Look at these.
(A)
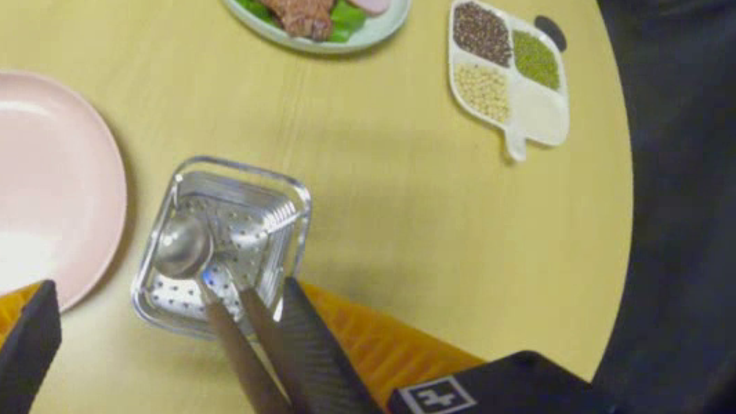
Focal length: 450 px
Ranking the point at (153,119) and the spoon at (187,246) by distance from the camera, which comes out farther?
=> point at (153,119)
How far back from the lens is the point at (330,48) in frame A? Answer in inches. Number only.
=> 14
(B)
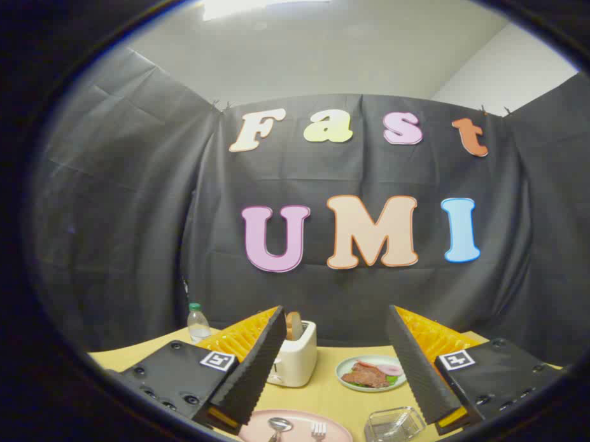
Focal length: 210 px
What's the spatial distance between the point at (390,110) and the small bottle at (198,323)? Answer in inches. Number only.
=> 47
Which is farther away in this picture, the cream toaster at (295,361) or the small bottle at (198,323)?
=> small bottle
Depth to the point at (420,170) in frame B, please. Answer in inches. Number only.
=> 27
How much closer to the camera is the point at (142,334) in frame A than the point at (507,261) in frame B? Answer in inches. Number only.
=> 8
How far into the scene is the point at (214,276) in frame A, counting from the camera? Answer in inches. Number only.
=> 11
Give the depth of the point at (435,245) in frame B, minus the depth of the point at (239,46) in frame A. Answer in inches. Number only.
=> 11
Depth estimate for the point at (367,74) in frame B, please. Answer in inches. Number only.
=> 48
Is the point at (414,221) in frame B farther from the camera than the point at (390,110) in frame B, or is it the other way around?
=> point at (390,110) in frame B
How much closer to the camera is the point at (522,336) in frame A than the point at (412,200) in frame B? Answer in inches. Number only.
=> 11
